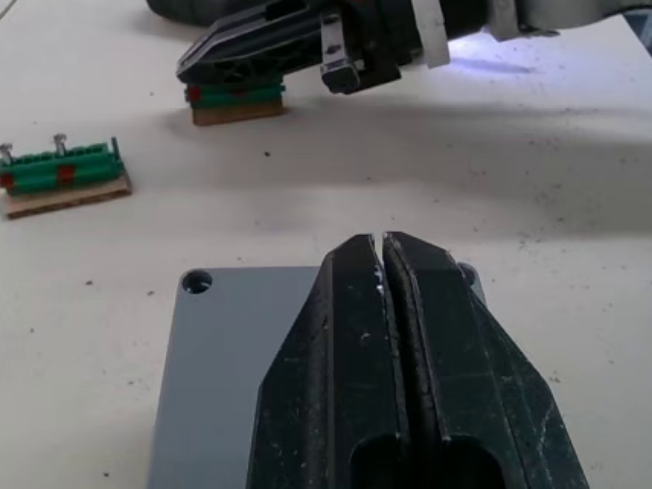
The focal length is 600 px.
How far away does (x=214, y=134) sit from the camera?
27.8cm

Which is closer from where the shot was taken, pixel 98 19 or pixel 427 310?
pixel 427 310

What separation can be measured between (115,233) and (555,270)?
171 millimetres

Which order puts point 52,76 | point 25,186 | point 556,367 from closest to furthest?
point 556,367, point 25,186, point 52,76

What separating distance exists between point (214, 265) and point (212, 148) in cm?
6.9

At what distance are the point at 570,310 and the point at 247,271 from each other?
0.125 m

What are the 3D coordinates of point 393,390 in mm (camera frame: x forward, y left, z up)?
(64, -7, -15)

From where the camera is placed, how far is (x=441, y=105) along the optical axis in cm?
30.0

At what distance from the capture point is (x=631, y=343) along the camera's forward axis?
0.208m

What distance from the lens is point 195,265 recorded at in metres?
0.226

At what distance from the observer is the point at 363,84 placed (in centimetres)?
26.4

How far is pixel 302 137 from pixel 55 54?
15.8 cm

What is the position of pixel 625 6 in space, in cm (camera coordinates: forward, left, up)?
(23.6, -12.1, 9.6)

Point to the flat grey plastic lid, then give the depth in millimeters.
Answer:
(207, 412), 128 millimeters

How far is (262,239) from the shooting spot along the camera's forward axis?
235 millimetres

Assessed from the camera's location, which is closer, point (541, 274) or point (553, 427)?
point (553, 427)

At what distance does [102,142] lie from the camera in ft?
0.814

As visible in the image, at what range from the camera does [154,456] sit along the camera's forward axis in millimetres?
122
